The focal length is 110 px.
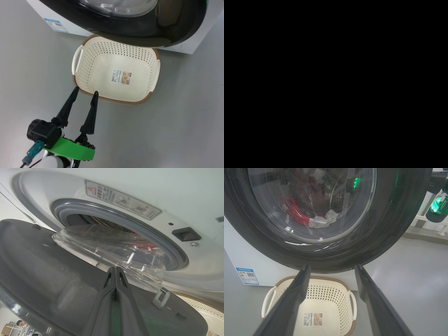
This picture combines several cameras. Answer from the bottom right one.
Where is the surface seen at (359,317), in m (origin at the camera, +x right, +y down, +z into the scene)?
(0.106, 0.301, 0.509)

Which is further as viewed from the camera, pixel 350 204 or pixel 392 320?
pixel 350 204

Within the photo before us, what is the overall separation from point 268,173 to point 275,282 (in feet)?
1.38

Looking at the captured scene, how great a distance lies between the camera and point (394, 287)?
0.70 m

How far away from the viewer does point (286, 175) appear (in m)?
0.34

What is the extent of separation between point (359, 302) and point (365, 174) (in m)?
0.53

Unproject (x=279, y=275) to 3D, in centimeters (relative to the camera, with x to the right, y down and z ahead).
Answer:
(-24.2, 10.0, 47.6)

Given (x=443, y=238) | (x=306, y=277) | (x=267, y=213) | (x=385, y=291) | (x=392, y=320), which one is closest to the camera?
(x=392, y=320)

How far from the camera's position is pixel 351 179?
0.33 m

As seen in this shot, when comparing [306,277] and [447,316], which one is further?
[447,316]

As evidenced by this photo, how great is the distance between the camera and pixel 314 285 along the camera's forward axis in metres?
0.49

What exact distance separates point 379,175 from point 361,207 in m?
0.09

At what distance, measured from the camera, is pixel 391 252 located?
40.60 inches

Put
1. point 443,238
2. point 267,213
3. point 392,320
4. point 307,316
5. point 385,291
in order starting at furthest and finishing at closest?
point 443,238
point 385,291
point 307,316
point 267,213
point 392,320

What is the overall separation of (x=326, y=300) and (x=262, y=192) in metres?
0.48

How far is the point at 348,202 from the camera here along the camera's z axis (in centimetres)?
36.7

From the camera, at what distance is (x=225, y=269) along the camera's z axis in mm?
573

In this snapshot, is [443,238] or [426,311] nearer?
[426,311]

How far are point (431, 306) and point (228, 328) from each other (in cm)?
98.2

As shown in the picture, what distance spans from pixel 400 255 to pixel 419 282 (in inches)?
12.07

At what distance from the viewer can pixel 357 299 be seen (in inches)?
22.93

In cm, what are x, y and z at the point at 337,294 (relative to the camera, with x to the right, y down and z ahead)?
(0.5, 19.2, 50.3)

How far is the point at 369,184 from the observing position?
0.980ft
